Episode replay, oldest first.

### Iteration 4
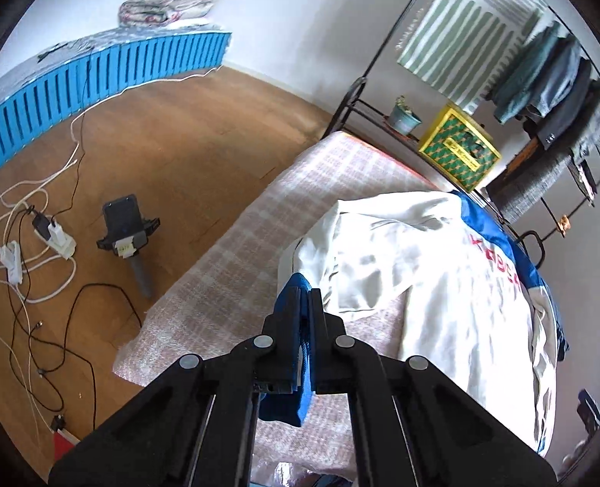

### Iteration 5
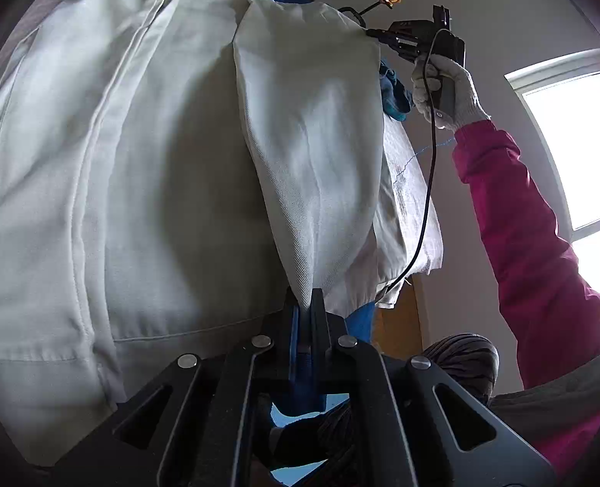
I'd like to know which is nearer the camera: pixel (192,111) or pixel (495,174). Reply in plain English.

Pixel (192,111) is the nearer one.

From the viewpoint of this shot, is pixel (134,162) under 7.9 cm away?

no

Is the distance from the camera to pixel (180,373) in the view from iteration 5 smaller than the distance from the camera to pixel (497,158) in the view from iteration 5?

yes

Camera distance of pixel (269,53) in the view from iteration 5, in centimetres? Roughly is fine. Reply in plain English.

19 cm or so.

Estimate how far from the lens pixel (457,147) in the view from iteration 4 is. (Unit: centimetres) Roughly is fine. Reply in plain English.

It's 81 cm away.

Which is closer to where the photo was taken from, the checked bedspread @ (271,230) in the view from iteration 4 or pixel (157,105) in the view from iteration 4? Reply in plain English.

Going with the checked bedspread @ (271,230) in the view from iteration 4.

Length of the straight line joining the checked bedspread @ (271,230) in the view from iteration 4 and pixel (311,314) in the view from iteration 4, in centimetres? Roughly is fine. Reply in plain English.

21 cm

